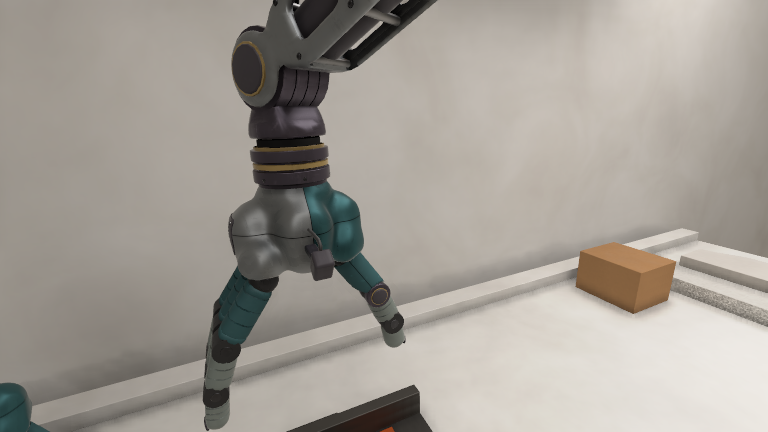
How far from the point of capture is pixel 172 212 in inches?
32.50

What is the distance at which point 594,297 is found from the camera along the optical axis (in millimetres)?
1167

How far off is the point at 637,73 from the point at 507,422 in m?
1.420

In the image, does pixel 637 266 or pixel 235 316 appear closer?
pixel 235 316

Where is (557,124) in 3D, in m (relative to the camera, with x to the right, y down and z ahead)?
(0.638, -0.336, 1.270)

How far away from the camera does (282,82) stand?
12.62 inches

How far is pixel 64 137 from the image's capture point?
71.2 centimetres

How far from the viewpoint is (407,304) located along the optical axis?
1088mm

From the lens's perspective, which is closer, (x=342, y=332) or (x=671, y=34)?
(x=342, y=332)

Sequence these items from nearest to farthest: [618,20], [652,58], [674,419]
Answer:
[674,419], [618,20], [652,58]

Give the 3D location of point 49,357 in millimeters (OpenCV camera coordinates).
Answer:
(-769, 325, 794)

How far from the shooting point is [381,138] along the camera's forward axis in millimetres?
999

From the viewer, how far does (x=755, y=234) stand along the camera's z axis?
87.01 inches

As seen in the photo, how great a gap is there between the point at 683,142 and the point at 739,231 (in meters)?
0.992

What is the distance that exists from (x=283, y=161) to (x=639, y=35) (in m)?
1.604

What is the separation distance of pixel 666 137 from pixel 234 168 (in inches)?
71.35

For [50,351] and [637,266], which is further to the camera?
[637,266]

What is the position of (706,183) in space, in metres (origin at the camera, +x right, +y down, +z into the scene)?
(1.687, -0.170, 1.808)

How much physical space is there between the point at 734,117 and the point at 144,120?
254.1 centimetres

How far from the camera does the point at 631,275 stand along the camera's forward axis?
3.452 feet

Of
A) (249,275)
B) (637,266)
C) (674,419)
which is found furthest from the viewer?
(637,266)

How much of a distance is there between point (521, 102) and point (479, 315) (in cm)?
72.5

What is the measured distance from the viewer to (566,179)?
136.2 centimetres
